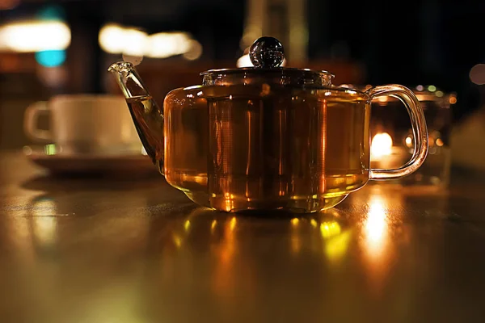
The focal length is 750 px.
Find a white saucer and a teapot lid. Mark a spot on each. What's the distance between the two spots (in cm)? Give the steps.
White saucer: at (90, 162), depth ≈ 68.3 cm
Teapot lid: at (267, 69), depth ≈ 46.8 cm
Gap across the image ≈ 16.4 cm
Depth gap = 68.3 - 46.8 = 21.5 cm
Distance = √(gap across the image² + depth gap²) = √(16.4² + 21.5²) = 27.0 cm
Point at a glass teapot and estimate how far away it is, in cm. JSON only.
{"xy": [264, 134], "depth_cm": 45.7}
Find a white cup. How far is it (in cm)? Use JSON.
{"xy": [85, 124], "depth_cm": 77.6}
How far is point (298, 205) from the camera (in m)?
0.47
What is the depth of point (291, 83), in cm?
46.7
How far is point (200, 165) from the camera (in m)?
0.48
